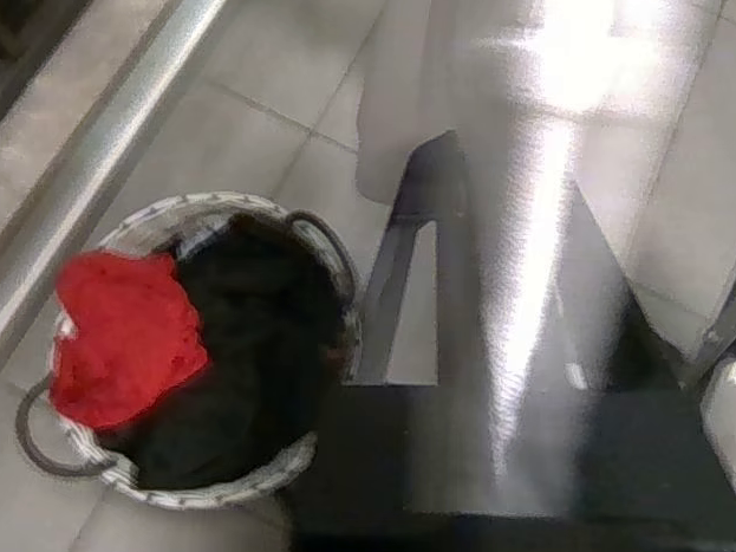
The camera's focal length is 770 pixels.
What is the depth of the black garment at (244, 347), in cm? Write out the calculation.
True size ≈ 32.2 cm
Endpoints: (183, 489), (294, 234)
Size in the image = √((294 − 183)² + (489 − 234)²) = 278 px
Distance from the camera = focal length × true size / size in the image = 770 × 32.2 / 278 = 89.2 cm
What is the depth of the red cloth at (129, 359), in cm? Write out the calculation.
True size ≈ 18.9 cm
Endpoints: (126, 424), (135, 259)
Size in the image = √((135 − 126)² + (424 − 259)²) = 165 px
Distance from the camera = focal length × true size / size in the image = 770 × 18.9 / 165 = 88.2 cm
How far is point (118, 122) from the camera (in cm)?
122.1
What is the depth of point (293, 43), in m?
1.462
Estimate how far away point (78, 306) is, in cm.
87.8
